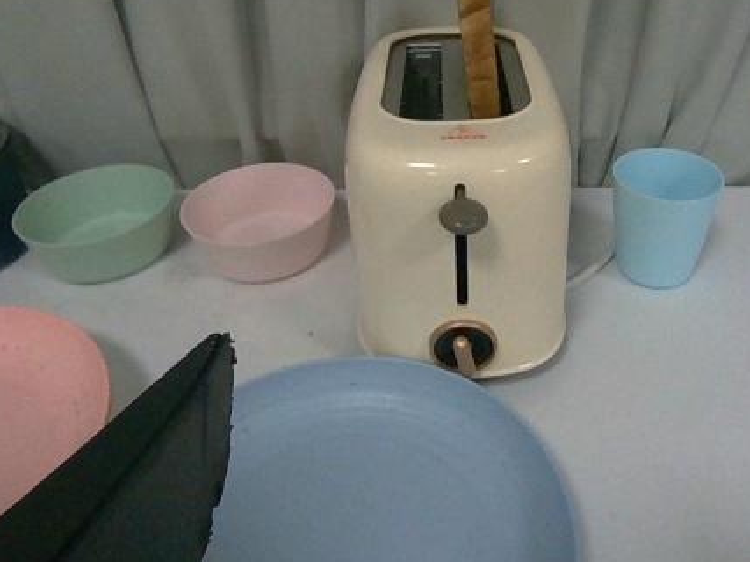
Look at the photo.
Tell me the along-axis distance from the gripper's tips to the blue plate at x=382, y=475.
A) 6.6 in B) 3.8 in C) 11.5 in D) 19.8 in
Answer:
A
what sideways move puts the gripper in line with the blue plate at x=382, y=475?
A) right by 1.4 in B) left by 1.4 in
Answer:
B
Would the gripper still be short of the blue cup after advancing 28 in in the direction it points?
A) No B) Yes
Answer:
A
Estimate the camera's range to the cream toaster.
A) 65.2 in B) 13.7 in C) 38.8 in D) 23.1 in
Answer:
B
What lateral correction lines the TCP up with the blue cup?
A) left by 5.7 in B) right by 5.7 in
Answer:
B
